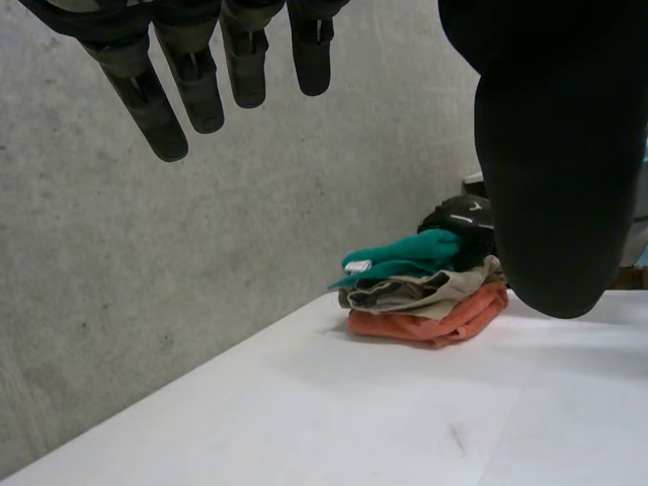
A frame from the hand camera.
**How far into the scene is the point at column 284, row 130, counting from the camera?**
944 millimeters

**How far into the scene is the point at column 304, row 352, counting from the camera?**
671 millimeters

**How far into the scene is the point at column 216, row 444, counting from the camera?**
471 millimeters

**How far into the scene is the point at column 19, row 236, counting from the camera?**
547 millimeters

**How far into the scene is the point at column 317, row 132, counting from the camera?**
1032 millimeters

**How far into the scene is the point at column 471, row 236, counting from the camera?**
606 millimeters

